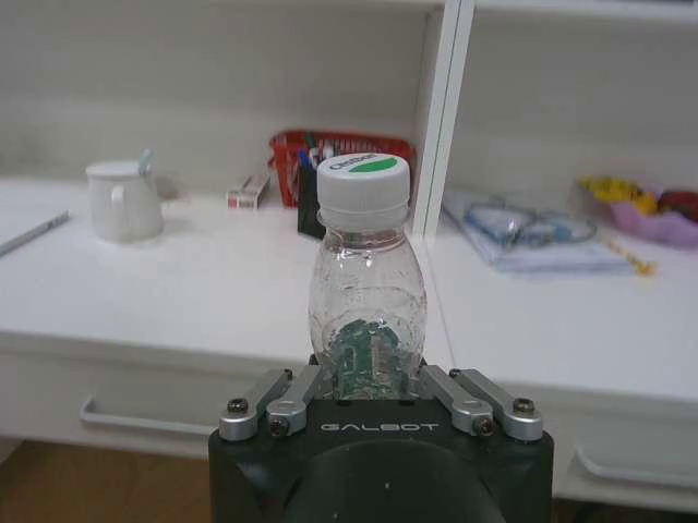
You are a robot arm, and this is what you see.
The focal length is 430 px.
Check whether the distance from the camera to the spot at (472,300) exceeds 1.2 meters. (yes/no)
no

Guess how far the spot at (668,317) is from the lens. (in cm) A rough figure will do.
50 centimeters

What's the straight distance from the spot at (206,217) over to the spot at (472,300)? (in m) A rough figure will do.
0.43 meters

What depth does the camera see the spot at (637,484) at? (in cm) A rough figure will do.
42 centimeters

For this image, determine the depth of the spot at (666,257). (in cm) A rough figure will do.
66 centimeters

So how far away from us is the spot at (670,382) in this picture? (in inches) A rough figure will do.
15 inches

